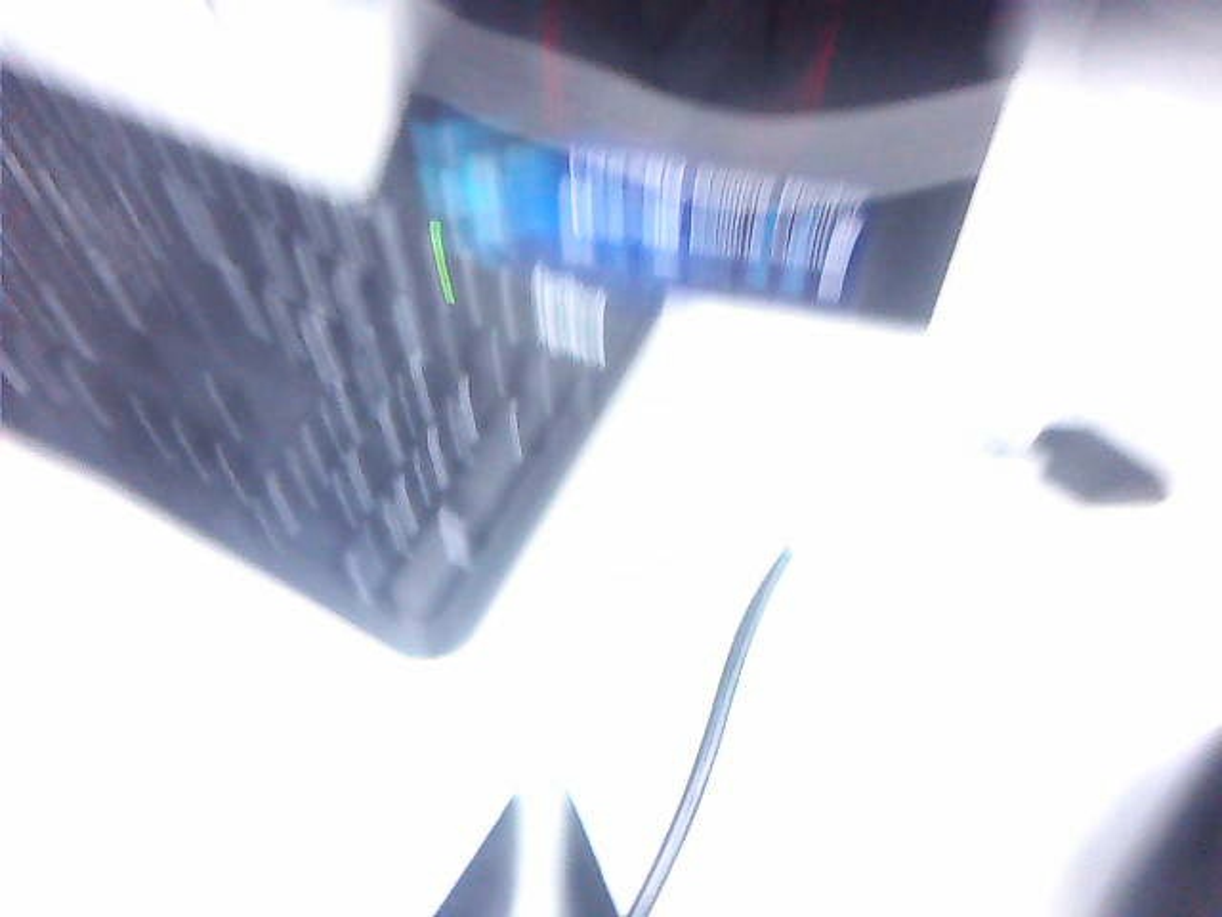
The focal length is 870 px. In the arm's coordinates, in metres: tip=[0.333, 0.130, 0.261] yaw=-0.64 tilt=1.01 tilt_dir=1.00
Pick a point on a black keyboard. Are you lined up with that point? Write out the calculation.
Black keyboard: pixel (239, 342)
Where the gripper would land if lowered vertically: (656, 850)
Offset right in the picture ≈ -0.141 m
Offset up in the picture ≈ 0.154 m
Picture right, in the arm's axes = (cos(yaw), sin(yaw)) = (cos(-0.64), sin(-0.64)) = (0.802, -0.597)
Picture up, in the arm's axes = (-sin(yaw), cos(yaw)) = (0.597, 0.802)
Move = offset right × picture right + offset up × picture up = -0.141 × (0.802, -0.597) + 0.154 × (0.597, 0.802) = (-0.021, 0.208) m
Goal = tip + move = (0.333, 0.130) + (-0.021, 0.208) = (0.312, 0.338) m
Length of the move = √((-0.021)² + 0.208²) = 0.209 m
Lined up (within 0.02 m)? 0.209 ≥ 0.02, so no
